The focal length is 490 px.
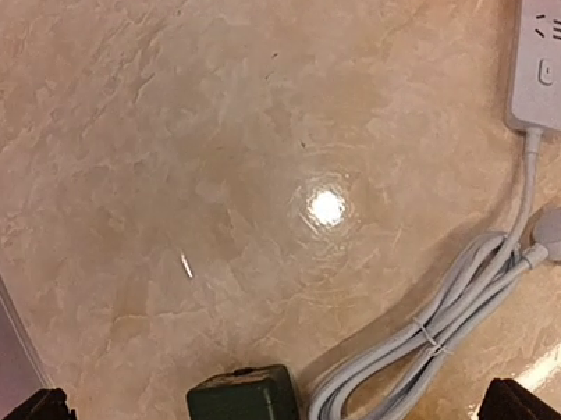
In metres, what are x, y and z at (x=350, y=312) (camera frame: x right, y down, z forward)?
(0.046, 0.068, 0.321)

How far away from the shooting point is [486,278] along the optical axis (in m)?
0.273

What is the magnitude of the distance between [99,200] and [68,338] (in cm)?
11.3

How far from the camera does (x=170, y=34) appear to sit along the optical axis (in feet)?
1.223

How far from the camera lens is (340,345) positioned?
31.9 cm

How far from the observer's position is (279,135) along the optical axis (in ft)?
1.132

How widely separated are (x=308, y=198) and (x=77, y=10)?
27.4 cm

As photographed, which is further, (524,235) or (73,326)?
(73,326)

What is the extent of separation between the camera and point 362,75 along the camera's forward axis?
1.115 feet

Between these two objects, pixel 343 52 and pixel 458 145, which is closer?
pixel 458 145

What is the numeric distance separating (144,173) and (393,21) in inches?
8.62

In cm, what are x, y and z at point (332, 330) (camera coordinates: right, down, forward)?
(3.4, 8.0, 32.1)

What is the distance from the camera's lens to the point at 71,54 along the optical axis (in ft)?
1.276

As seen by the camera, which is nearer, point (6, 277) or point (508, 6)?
point (508, 6)

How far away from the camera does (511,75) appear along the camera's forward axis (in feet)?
0.980

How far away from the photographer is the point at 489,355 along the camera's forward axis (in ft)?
0.982

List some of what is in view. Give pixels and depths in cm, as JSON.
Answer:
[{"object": "loose plug", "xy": [558, 235], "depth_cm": 27.4}]

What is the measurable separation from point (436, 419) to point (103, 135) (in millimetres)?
324
